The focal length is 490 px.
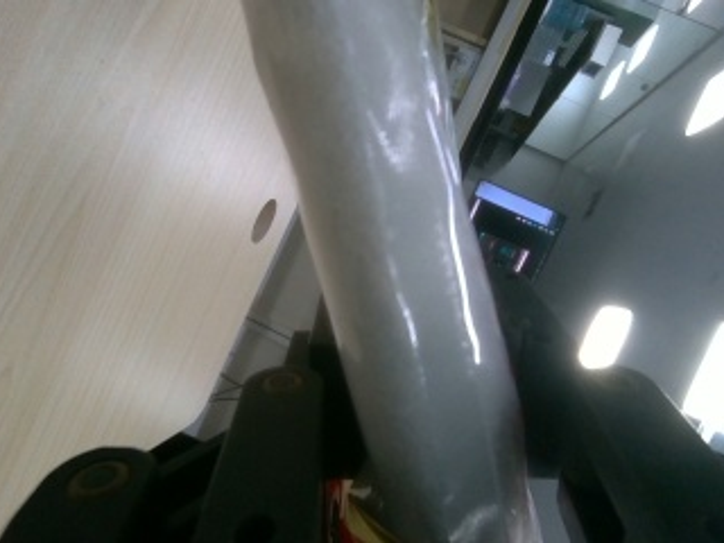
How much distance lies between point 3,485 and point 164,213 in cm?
18.6

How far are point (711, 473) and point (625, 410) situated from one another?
12mm

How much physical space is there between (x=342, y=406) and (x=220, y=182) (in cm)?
33.6

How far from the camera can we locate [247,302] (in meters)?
0.588

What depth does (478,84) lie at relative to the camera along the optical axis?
141.7cm

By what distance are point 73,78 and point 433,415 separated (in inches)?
8.62

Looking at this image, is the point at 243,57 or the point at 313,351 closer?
the point at 313,351

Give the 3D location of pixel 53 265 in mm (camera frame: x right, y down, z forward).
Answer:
(-155, -3, 250)

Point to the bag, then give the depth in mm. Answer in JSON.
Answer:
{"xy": [406, 261], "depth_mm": 67}

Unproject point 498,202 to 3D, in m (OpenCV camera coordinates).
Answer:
(0.642, -0.323, 2.284)

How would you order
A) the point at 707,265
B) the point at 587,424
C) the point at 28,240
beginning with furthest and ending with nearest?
the point at 707,265
the point at 28,240
the point at 587,424

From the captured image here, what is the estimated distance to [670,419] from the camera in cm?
6.2

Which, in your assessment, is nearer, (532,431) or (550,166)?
(532,431)

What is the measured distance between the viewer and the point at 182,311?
42.4 cm

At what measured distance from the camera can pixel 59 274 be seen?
0.258 meters

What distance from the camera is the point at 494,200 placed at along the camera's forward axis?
7.503 ft

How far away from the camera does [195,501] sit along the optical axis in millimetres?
64

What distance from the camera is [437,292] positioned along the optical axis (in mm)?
68
